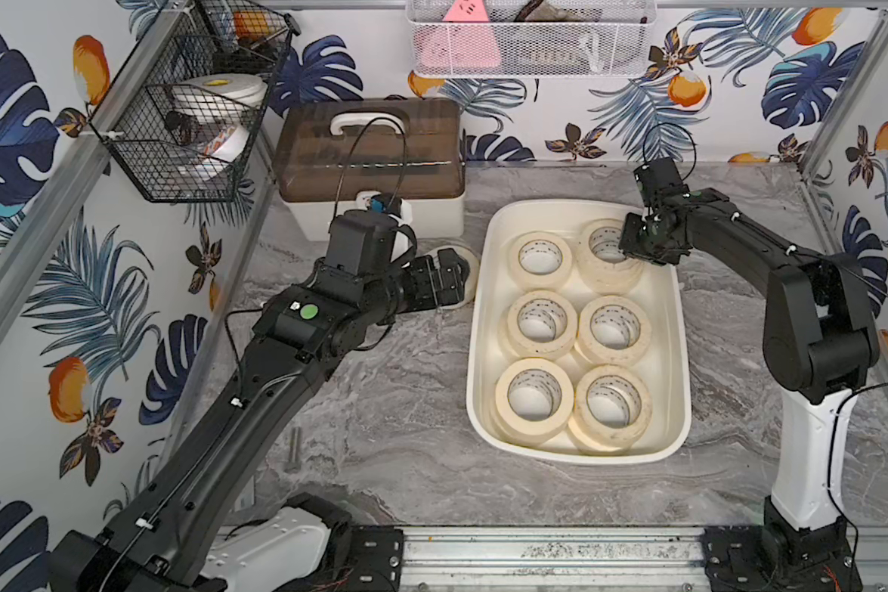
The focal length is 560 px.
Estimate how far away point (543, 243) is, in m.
1.06
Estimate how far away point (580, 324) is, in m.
0.91
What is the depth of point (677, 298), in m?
0.93
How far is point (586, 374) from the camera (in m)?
0.85
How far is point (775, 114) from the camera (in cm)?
116.9
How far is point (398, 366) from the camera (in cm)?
94.3
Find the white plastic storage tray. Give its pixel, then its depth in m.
(574, 355), 0.932 m
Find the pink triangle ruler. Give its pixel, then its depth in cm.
(465, 40), 88.5 cm
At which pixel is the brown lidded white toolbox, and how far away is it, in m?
(417, 156), 0.934 m
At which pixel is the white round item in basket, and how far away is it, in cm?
(215, 98), 80.6 cm
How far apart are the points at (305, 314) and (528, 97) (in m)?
0.74
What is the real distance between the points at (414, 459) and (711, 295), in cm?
58.7
